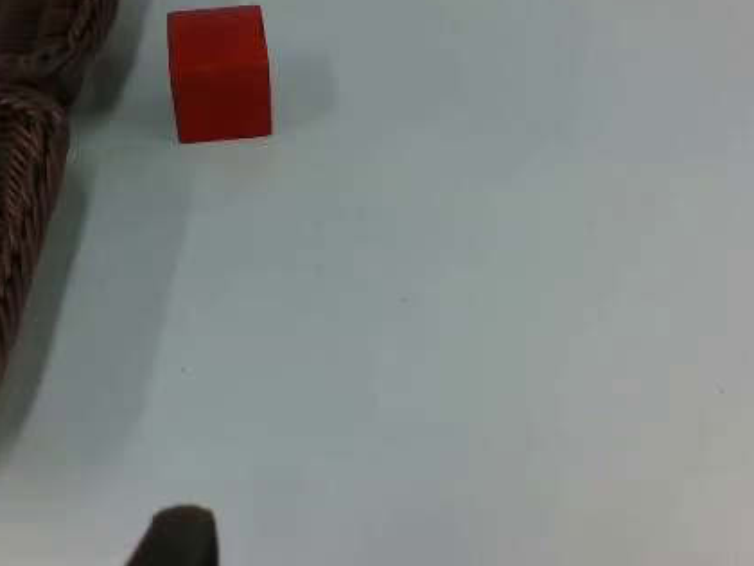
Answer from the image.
1. How wide must the gripper open to fit around the red cube in metres?
0.048 meters
2. At what distance from the camera does the red cube appear in metres?
0.547 meters
